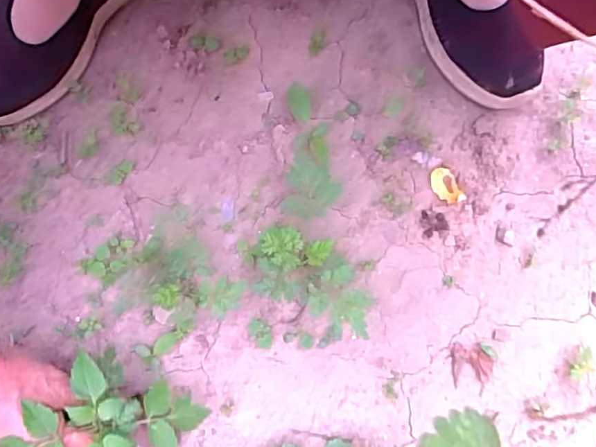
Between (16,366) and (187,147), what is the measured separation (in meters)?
0.219

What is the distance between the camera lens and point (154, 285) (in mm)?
385

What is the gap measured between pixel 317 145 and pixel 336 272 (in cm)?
11.8

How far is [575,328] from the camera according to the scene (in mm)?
441

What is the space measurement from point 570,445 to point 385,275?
19.8 centimetres

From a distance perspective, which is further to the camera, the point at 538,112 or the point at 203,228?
the point at 538,112

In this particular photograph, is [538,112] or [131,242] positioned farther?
[538,112]

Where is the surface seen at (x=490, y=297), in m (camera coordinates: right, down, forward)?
(0.160, 0.063, 0.441)

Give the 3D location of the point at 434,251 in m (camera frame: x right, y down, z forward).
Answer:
(0.115, 0.024, 0.446)

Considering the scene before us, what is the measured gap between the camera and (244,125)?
0.454 metres

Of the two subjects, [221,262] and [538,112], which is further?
[538,112]

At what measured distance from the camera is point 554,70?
0.493 metres

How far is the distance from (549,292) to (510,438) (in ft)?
0.412

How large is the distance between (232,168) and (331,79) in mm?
122

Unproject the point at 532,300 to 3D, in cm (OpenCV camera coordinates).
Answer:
(19.6, 6.6, 44.4)

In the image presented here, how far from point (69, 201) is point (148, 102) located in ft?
0.360

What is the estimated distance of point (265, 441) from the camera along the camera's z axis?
403mm

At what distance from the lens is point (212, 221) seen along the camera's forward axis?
434 millimetres

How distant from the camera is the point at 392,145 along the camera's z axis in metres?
0.457

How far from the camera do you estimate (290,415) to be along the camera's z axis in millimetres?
409

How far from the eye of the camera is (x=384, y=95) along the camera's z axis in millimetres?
472
